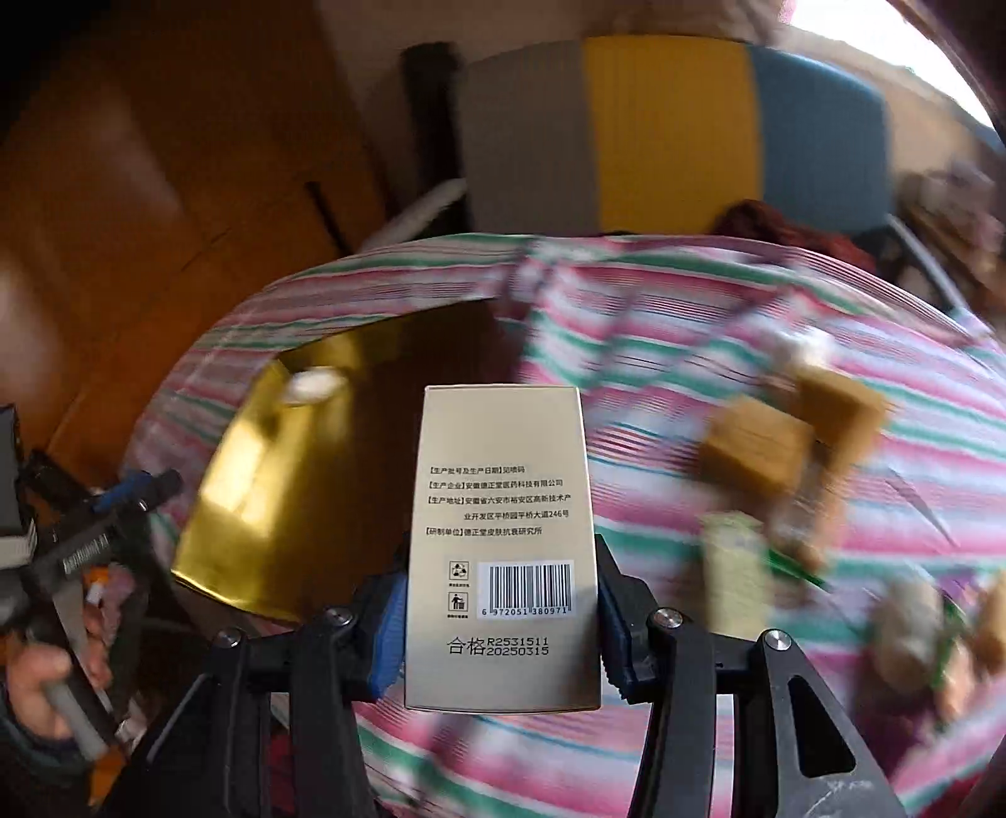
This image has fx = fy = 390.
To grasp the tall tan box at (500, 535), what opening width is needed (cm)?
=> I'd put it at 5.0 centimetres.
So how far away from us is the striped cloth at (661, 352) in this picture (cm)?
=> It's 31.2 centimetres away.
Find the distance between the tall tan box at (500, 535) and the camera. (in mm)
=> I'd estimate 100 millimetres.
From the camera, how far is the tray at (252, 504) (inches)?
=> 12.9 inches from the camera.
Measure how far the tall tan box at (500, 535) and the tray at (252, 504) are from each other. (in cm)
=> approx 33.8 centimetres
